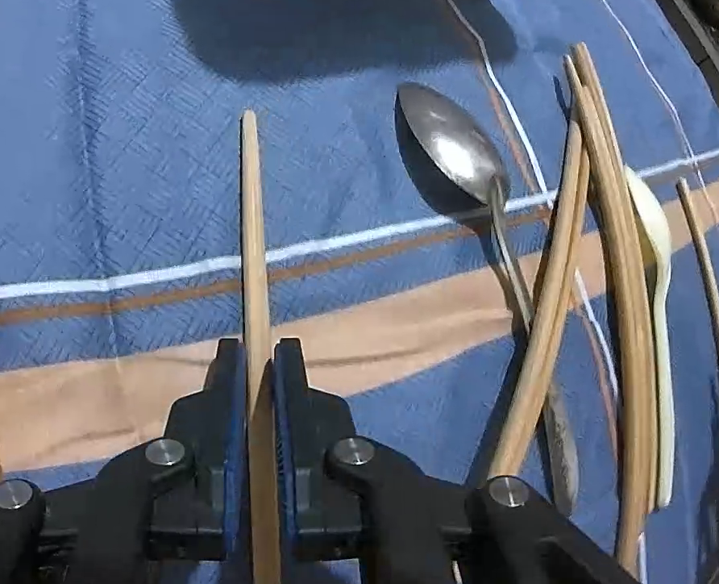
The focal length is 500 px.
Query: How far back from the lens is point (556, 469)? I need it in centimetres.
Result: 16
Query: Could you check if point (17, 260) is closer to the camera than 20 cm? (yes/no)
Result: yes
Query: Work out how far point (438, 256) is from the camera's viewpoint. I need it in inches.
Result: 6
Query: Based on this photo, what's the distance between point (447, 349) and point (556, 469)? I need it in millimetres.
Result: 63
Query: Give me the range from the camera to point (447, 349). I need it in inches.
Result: 6
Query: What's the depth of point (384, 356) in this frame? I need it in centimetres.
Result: 15
